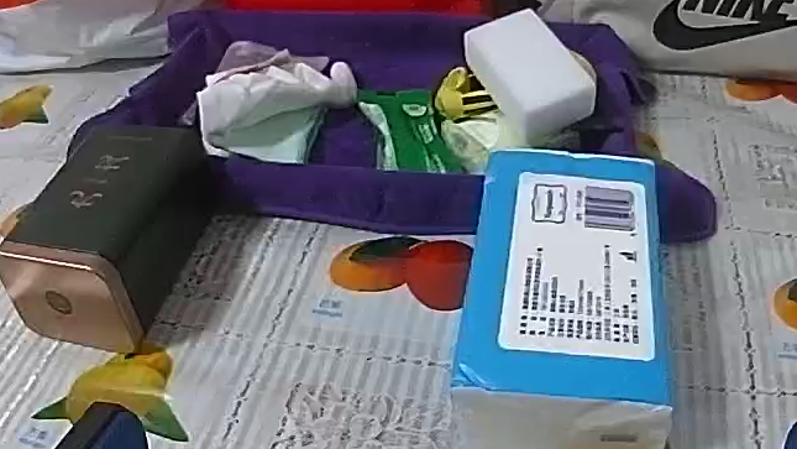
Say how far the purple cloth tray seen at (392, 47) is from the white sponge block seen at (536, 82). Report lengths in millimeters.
That's roughly 188 mm.
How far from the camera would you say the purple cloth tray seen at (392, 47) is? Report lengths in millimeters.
Approximately 598 mm.
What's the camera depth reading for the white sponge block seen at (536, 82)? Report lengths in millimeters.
Roughly 448 mm.
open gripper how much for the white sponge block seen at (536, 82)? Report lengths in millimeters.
Roughly 55 mm.
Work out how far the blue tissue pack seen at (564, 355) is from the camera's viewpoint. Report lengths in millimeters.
That's 299 mm.
